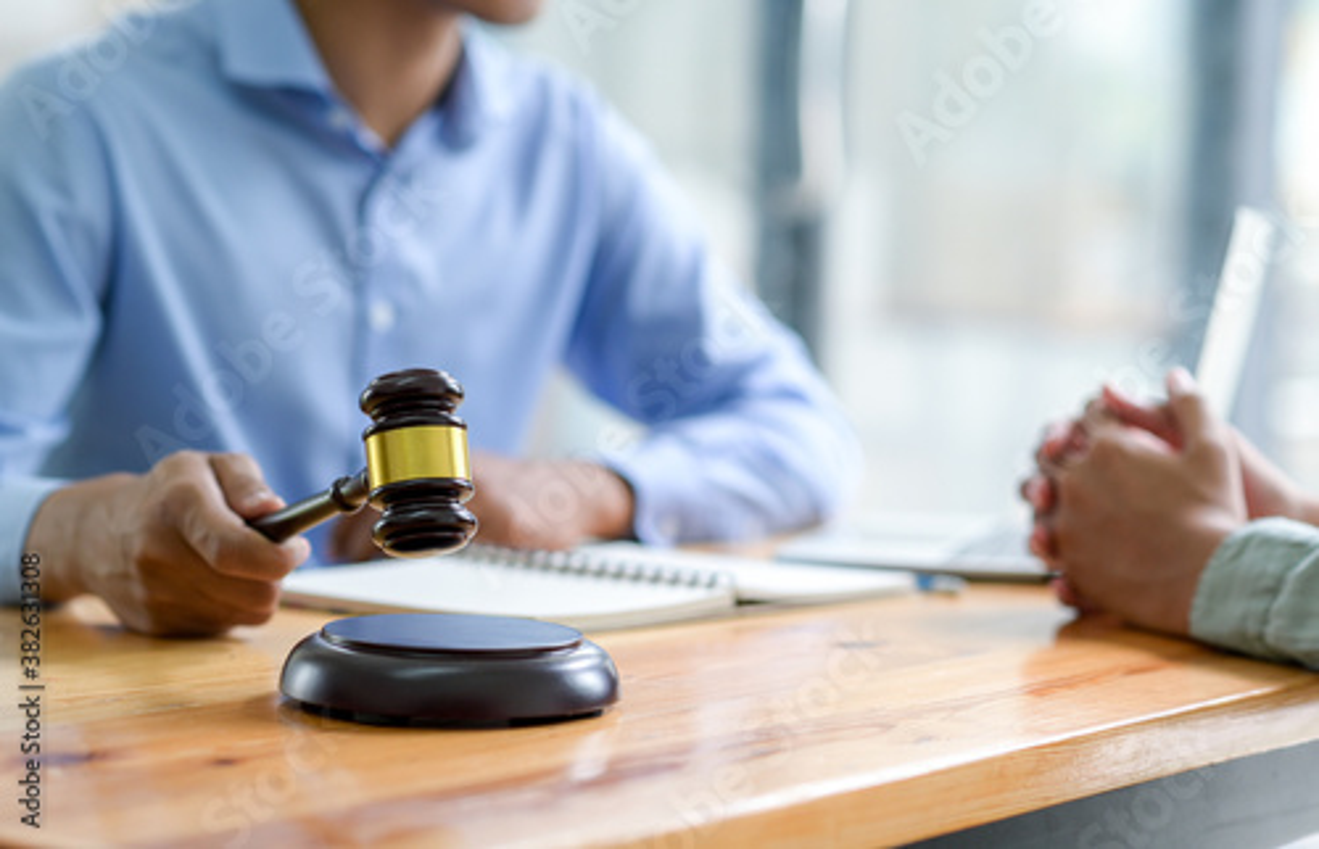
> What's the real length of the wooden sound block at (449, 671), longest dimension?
4.3 inches
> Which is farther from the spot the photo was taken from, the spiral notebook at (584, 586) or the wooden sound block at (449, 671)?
The spiral notebook
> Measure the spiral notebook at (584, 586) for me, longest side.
10.7 inches
